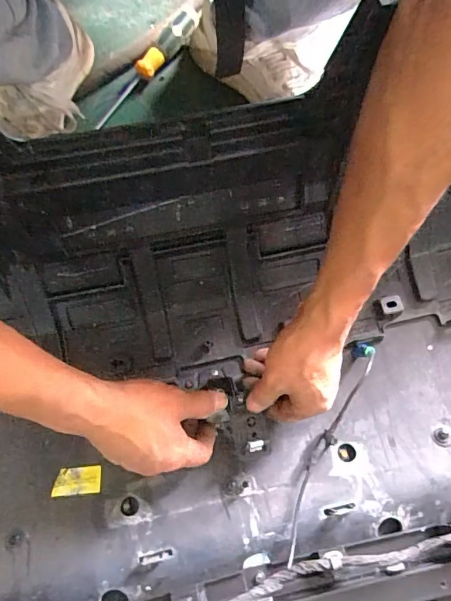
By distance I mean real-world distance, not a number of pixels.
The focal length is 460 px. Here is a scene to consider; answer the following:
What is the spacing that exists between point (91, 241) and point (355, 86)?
0.27 meters

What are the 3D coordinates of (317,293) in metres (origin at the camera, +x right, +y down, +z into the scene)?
(0.074, -0.006, 0.366)

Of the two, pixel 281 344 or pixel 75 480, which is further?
pixel 75 480

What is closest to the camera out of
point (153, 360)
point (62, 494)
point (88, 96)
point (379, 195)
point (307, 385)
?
point (379, 195)

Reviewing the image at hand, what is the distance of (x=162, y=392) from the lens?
37.9 centimetres

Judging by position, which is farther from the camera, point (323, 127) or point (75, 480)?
point (75, 480)

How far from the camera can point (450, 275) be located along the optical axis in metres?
0.51

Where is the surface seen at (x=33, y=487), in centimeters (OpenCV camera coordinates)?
(-18.6, 18.0, 43.5)

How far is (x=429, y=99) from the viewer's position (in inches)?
10.47

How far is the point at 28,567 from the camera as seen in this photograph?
406 mm

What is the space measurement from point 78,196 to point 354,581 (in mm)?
420

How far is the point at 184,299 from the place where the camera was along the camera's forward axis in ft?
1.63

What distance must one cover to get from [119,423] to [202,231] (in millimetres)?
216

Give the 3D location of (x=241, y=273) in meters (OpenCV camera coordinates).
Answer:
(0.017, -0.029, 0.497)

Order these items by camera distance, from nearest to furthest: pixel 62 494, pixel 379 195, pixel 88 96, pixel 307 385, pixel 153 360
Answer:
pixel 379 195
pixel 307 385
pixel 62 494
pixel 153 360
pixel 88 96

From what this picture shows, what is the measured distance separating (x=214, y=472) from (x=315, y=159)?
0.32 m

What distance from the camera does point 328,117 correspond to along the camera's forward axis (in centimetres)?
38.9

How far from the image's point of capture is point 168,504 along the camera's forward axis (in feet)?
1.43

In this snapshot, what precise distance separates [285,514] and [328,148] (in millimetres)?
343

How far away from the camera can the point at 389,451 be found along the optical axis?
0.46 meters

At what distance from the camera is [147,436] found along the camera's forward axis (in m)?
0.37

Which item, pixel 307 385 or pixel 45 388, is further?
pixel 307 385

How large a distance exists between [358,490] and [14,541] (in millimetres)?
327
